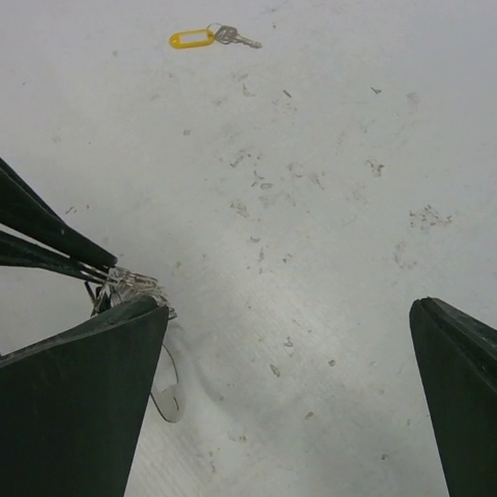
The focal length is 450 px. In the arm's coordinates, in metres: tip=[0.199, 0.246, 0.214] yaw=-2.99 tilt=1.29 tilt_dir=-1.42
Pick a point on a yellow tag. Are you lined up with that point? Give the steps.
Yellow tag: pixel (186, 38)
Going straight down, the gripper lands at: (290, 385)
Offset right in the picture ≈ -0.115 m
Offset up in the picture ≈ 0.365 m
Picture right, in the arm's axes = (cos(yaw), sin(yaw)) = (cos(-2.99), sin(-2.99)) = (-0.989, -0.151)
Picture up, in the arm's axes = (-sin(yaw), cos(yaw)) = (0.151, -0.989)
Move = offset right × picture right + offset up × picture up = -0.115 × (-0.989, -0.151) + 0.365 × (0.151, -0.989) = (0.169, -0.344) m
New position = tip + move = (0.199, 0.246) + (0.169, -0.344) = (0.368, -0.098) m
Distance to move = √(0.169² + (-0.344)²) = 0.383 m
Lined up (within 0.02 m)? 0.383 ≥ 0.02, so no
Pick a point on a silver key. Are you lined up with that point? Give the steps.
Silver key: pixel (226, 35)
Going straight down, the gripper lands at: (290, 385)
Offset right in the picture ≈ -0.073 m
Offset up in the picture ≈ 0.369 m
Picture right, in the arm's axes = (cos(yaw), sin(yaw)) = (cos(-2.99), sin(-2.99)) = (-0.989, -0.151)
Picture up, in the arm's axes = (-sin(yaw), cos(yaw)) = (0.151, -0.989)
Move = offset right × picture right + offset up × picture up = -0.073 × (-0.989, -0.151) + 0.369 × (0.151, -0.989) = (0.128, -0.354) m
New position = tip + move = (0.199, 0.246) + (0.128, -0.354) = (0.327, -0.108) m
Distance to move = √(0.128² + (-0.354)²) = 0.376 m
Lined up (within 0.02 m)? 0.376 ≥ 0.02, so no
